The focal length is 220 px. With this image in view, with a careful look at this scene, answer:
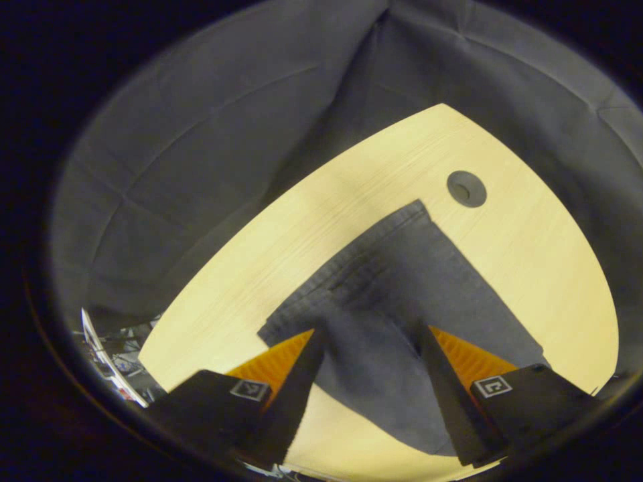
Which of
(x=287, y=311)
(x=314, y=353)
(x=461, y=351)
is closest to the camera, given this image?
(x=461, y=351)

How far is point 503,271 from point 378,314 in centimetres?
13.4

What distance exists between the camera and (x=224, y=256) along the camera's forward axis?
8.78 inches

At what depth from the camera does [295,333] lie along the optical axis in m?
0.184

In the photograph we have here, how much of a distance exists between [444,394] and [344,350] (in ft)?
0.367

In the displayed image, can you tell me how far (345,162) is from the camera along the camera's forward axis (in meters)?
0.206

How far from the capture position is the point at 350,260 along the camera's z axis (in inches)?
7.21

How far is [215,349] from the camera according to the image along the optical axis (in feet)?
0.695

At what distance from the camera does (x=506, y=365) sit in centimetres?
5.9

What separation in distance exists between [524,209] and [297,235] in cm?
24.7

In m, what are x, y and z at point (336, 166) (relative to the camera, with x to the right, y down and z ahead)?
(0.013, -0.087, 0.207)

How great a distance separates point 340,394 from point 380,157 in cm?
27.9

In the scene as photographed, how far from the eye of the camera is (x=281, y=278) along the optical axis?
0.200 metres

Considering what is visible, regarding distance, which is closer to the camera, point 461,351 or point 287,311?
point 461,351

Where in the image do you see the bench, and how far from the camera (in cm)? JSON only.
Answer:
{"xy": [538, 248], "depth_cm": 14.1}

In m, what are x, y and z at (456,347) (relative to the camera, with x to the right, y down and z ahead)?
(0.078, 0.075, 0.096)

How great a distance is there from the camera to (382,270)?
17.7 centimetres

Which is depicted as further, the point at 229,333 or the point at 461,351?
the point at 229,333
